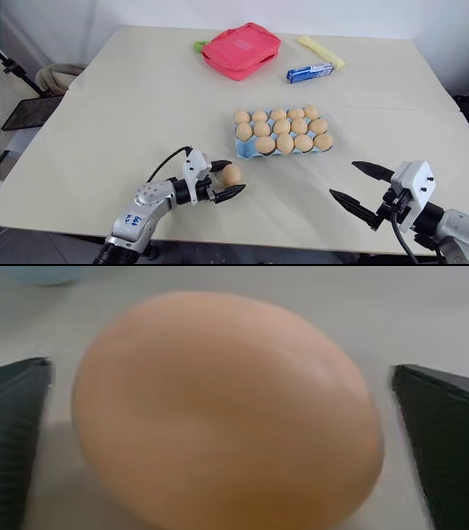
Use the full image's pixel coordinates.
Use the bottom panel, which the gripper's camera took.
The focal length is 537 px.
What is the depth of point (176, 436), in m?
0.080
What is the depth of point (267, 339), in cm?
8.5
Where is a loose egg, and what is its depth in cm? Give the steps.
Pixel: (227, 416)
Edges: (87, 350), (370, 492)
Span in the image = √((370 - 87)² + (492 - 350)²) = 317 px
True span ≈ 5.1 cm
Distance from the camera = focal length × true span / span in the image = 537 × 5.1 / 317 = 8.6 cm
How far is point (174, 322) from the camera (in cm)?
8.6
